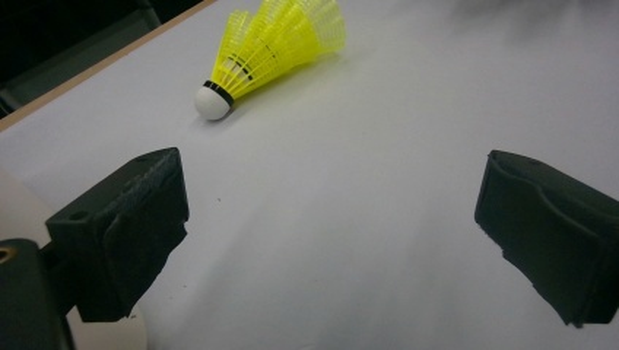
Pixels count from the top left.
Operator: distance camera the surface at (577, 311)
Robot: 2.5 in
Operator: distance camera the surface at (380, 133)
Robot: 8.0 in
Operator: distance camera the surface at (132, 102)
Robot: 12.0 in
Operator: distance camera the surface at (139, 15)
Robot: 62.5 in
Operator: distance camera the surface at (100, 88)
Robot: 13.6 in
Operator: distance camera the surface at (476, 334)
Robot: 4.5 in
